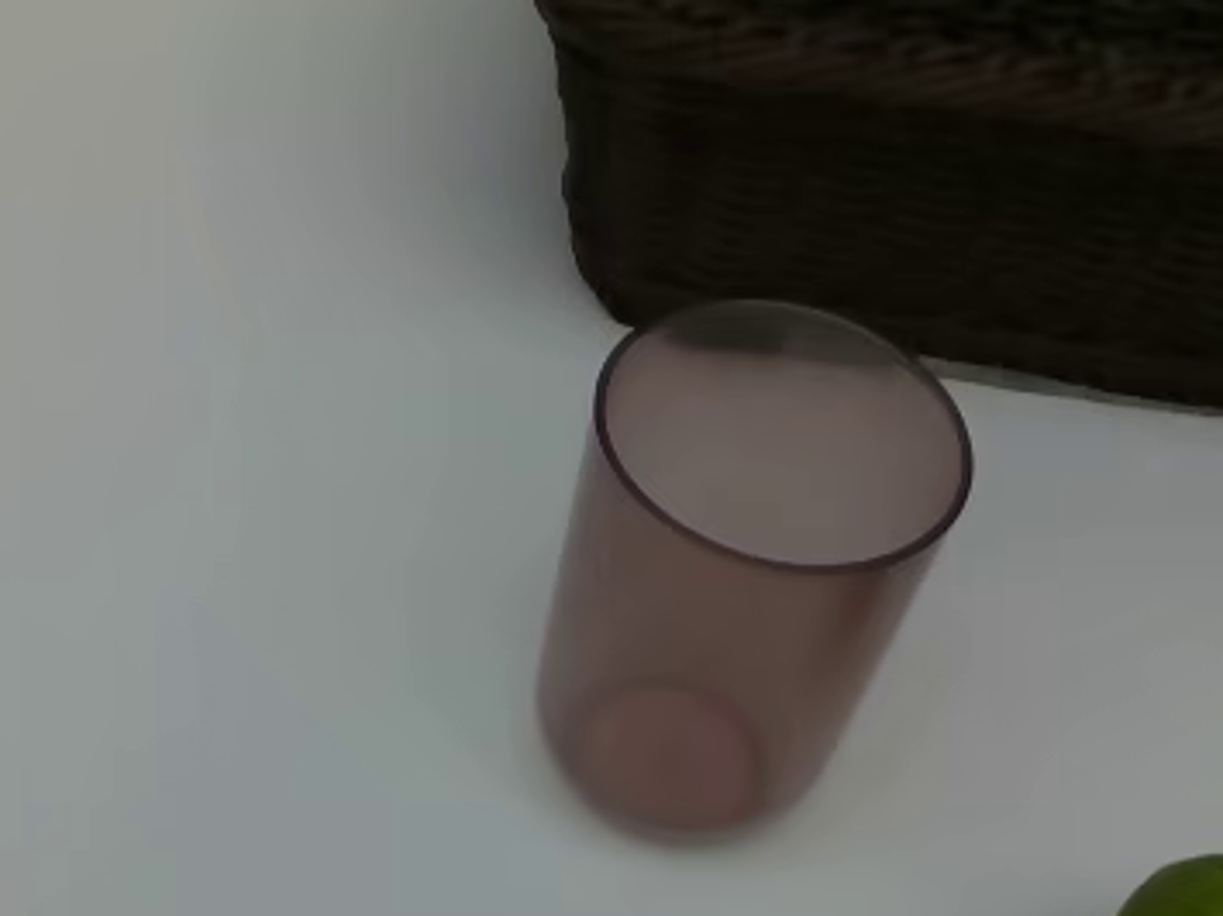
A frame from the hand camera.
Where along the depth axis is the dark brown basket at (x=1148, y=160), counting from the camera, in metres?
Roughly 0.46 m from the viewpoint.
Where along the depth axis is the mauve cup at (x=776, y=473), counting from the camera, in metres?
Roughly 0.40 m from the viewpoint.
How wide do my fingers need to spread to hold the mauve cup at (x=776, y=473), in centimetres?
About 6 cm, judging by the image.
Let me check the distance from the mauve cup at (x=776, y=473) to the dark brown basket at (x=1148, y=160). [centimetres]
approx 13 cm
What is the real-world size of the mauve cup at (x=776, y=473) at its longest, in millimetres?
I'd put the mauve cup at (x=776, y=473) at 105 mm.
